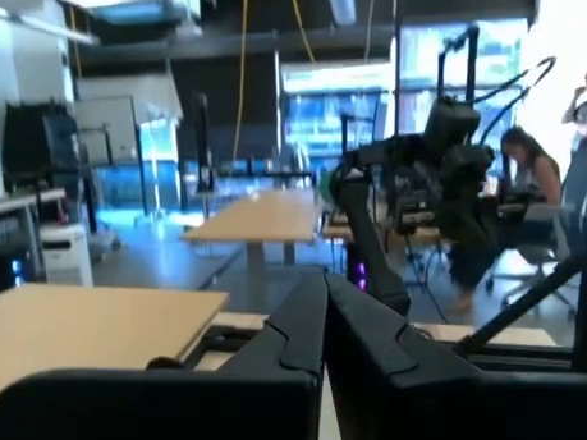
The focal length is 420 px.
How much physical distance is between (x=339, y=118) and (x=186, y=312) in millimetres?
3620

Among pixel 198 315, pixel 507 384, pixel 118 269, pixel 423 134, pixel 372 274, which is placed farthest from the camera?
pixel 118 269

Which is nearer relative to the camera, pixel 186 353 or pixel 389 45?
pixel 186 353

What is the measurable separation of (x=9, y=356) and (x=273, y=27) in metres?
4.286

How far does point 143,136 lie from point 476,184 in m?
4.700

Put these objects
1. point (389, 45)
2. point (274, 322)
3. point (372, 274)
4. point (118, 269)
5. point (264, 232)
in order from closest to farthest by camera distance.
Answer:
point (274, 322)
point (372, 274)
point (264, 232)
point (118, 269)
point (389, 45)

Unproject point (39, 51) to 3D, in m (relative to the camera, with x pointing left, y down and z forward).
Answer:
(2.917, -1.927, 4.645)

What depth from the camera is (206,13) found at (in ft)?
14.805

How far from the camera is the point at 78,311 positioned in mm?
1065

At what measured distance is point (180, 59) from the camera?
462.0 centimetres

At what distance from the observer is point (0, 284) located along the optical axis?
286.1 centimetres

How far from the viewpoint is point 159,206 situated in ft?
15.684

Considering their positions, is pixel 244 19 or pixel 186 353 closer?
pixel 186 353

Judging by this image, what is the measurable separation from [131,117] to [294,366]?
5.152 m

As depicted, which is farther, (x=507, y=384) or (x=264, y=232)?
(x=264, y=232)

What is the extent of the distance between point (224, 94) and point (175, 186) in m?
1.174

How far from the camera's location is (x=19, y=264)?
9.353 feet

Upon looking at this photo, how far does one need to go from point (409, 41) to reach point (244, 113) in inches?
73.81

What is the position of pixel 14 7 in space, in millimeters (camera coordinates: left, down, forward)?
(3010, -2298, 4364)

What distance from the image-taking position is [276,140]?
176.97 inches

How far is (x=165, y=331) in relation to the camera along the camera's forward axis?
0.947m

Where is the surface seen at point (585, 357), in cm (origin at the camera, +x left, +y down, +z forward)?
(-52.0, 24.5, 74.0)

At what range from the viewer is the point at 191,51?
459.0 cm
